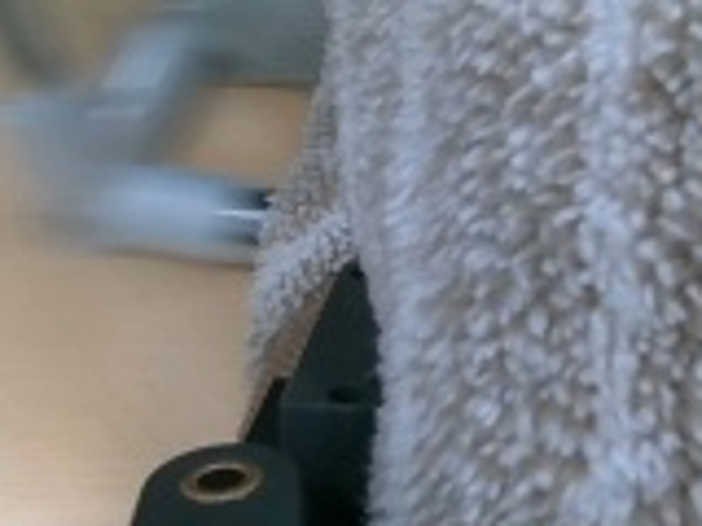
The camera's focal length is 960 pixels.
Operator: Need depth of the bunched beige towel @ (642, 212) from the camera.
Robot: 61mm.
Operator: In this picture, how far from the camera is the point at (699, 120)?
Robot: 61mm.
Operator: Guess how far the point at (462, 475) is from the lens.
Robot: 65mm.
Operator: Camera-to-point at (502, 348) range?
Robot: 65mm.
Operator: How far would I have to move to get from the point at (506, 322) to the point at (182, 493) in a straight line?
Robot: 27mm.
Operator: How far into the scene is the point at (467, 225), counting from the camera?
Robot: 66mm.
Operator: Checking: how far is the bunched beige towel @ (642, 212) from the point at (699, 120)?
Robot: 7mm.
